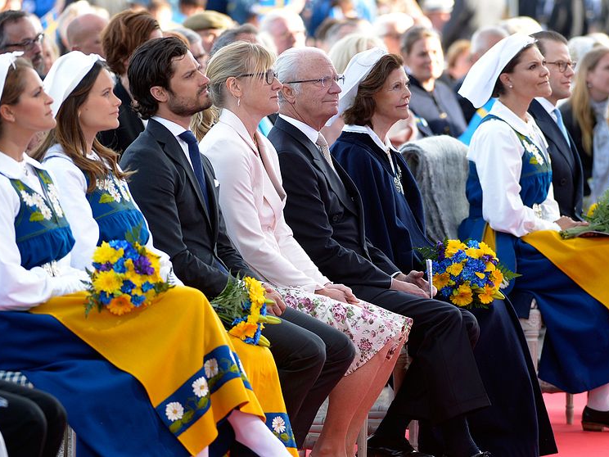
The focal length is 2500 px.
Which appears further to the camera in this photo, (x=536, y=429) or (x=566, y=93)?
(x=566, y=93)

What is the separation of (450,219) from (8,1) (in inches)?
249

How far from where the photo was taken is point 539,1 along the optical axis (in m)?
28.5

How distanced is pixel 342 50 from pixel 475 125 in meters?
0.84

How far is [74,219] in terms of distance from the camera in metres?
7.49

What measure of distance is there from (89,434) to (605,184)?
28.6ft

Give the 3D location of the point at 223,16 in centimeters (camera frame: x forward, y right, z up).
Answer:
(1562, -51, 132)

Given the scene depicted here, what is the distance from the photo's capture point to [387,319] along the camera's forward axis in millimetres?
8764

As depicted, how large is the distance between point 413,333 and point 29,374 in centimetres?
277

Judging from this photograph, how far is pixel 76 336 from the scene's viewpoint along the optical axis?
6894 mm

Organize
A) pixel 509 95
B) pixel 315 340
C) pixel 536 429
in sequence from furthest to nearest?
pixel 509 95 → pixel 536 429 → pixel 315 340

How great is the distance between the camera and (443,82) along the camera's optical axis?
58.2 ft

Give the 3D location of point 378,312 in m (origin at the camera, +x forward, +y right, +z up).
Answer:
(8.88, 0.26, -0.30)

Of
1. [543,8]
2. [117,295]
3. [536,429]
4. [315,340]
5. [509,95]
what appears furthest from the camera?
[543,8]

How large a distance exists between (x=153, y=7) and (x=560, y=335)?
329 inches

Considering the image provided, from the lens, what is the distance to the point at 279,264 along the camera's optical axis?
8.84 meters

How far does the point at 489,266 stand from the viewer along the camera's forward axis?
9.61 metres

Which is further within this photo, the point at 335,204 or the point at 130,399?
the point at 335,204

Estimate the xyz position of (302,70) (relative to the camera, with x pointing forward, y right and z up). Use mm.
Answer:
(9758, -8, 614)

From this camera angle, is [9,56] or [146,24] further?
[146,24]

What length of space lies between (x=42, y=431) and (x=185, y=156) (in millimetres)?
2406

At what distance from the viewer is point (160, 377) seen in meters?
6.89

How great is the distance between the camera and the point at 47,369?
271 inches
